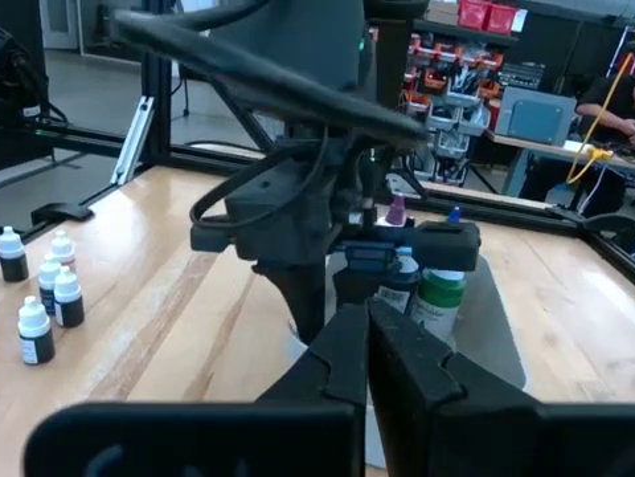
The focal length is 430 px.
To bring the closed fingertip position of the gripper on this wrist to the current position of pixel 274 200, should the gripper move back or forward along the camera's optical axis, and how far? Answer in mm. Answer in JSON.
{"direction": "forward", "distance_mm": 101}

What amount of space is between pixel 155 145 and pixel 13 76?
0.233m

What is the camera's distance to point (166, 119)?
27.10 inches

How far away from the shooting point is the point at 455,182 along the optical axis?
2.276 m

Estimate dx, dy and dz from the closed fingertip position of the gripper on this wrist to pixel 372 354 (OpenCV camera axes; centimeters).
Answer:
(-0.1, 0.4, -2.2)

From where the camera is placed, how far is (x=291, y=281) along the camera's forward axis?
0.879ft

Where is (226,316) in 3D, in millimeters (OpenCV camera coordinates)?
(-79, 68, 377)

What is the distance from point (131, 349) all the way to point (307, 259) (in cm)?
18.8

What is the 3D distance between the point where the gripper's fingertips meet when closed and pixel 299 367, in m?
0.042

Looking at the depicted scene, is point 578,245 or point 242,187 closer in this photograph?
point 242,187

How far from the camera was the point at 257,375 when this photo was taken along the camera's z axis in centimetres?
31.8

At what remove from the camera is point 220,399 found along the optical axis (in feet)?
0.964

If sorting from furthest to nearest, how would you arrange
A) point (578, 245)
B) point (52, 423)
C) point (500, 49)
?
point (500, 49) → point (578, 245) → point (52, 423)

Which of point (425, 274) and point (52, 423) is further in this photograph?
point (425, 274)

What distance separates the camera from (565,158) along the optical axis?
2084 millimetres

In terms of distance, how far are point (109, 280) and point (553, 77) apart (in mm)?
4712

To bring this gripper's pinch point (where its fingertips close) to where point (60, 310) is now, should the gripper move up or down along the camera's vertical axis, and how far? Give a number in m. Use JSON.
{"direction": "down", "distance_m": 0.036}

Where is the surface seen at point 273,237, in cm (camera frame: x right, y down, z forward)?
(-2.2, 0.0, 21.5)

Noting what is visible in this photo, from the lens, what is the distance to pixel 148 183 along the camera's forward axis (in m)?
0.632

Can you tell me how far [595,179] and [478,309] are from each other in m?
2.379

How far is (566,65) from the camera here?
4062 millimetres

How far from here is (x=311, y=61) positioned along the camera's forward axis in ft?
0.558

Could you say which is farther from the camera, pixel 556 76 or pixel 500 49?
pixel 556 76

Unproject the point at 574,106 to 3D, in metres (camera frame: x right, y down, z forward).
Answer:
(1.230, -0.629, 2.026)

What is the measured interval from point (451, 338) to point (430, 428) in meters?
0.340

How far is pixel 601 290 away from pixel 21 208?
259.8 centimetres

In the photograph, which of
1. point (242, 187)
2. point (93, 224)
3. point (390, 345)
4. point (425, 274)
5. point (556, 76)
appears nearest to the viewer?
point (390, 345)
